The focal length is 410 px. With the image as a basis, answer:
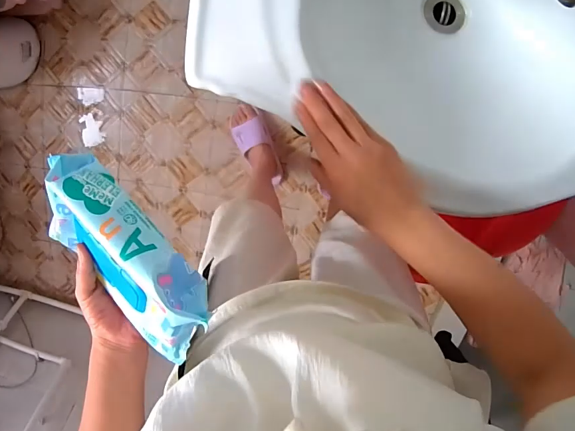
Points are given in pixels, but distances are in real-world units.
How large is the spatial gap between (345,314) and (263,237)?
35.9 cm

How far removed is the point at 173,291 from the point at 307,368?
0.114 m

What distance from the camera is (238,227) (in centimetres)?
76.6

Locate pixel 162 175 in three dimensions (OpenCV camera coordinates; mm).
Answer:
(-397, -131, 1260)

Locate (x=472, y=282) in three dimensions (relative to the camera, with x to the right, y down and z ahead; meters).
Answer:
(0.179, 0.061, 0.359)

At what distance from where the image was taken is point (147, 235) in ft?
0.962

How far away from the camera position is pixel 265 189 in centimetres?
106.0

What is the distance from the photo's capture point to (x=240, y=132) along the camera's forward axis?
1130mm

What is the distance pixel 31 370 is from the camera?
1.134 meters

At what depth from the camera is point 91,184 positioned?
297 millimetres

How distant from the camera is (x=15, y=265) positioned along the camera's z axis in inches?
55.24

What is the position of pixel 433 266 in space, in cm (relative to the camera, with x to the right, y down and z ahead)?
(14.5, 4.9, 38.5)

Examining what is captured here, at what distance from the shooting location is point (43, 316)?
136.0 cm

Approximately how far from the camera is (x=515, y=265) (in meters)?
1.392
